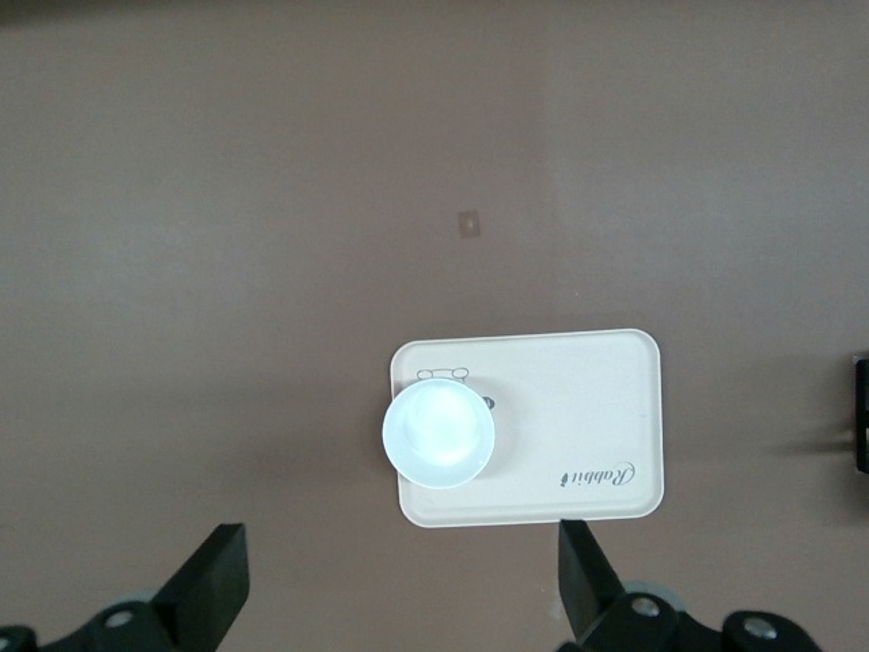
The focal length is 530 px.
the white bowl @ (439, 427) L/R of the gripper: right
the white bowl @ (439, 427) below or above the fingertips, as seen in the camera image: above
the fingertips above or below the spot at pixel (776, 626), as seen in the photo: above
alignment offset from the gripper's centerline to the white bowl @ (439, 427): 0.010 m to the right / 0.084 m down
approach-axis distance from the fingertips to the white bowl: 0.430 m
